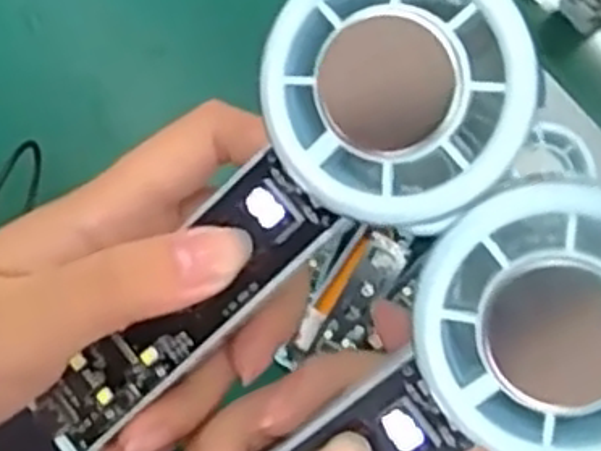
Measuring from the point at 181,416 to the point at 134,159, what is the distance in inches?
2.65

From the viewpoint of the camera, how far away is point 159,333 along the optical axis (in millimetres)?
234

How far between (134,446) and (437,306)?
9.2cm

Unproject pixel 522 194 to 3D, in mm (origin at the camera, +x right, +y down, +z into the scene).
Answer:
(45, -6, 189)

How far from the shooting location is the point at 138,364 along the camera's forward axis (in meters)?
0.236

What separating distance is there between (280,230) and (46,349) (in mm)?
60

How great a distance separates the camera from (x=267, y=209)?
21.7cm

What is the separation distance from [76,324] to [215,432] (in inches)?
2.01

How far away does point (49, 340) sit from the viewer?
8.52 inches

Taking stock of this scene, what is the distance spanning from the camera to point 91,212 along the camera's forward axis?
235 millimetres

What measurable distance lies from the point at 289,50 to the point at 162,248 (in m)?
0.055

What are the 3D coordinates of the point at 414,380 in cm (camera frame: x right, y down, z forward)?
(2.6, 3.5, 21.3)

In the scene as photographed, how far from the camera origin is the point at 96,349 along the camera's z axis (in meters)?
0.239

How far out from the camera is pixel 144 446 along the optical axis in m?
0.242

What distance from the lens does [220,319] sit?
230 mm

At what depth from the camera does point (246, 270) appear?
22.5 centimetres

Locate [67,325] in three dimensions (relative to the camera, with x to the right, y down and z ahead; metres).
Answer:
(-0.052, 0.022, 0.215)
